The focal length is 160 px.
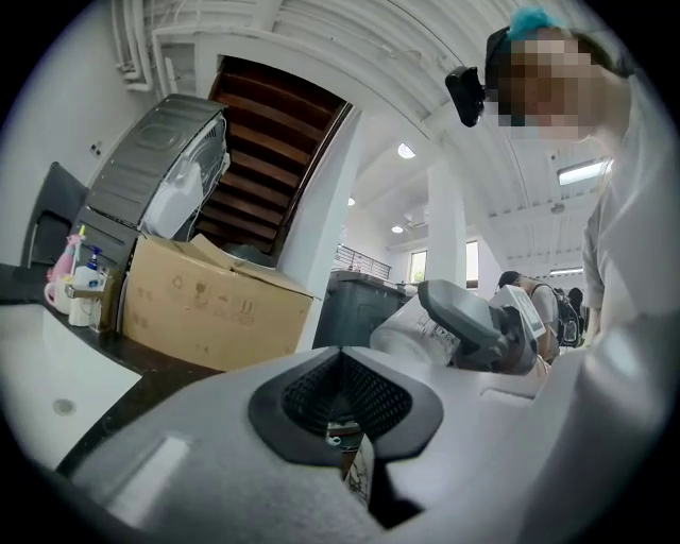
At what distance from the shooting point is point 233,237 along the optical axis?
6.833 ft

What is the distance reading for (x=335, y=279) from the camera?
1.001 m

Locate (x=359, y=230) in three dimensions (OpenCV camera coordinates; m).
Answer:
(0.789, -1.589, 6.274)

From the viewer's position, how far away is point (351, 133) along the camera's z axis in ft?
3.390

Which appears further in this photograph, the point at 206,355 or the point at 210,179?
the point at 210,179

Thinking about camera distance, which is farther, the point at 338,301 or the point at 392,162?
the point at 392,162

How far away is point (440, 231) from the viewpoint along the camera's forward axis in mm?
1147

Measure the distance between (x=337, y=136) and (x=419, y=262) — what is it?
656.6cm

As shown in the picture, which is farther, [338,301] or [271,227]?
[271,227]

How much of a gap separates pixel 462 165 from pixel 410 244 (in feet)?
18.903

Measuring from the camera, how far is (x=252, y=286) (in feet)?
1.226

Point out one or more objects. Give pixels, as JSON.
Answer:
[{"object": "bottle", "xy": [420, 332]}]

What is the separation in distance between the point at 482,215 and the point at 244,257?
314.7 centimetres

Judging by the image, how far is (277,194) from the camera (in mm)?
1797

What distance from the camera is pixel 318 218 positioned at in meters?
0.943

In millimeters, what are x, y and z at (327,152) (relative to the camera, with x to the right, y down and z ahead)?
(-153, -1477, 1751)

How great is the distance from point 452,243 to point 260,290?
4.055 feet

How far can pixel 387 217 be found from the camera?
6.077 m
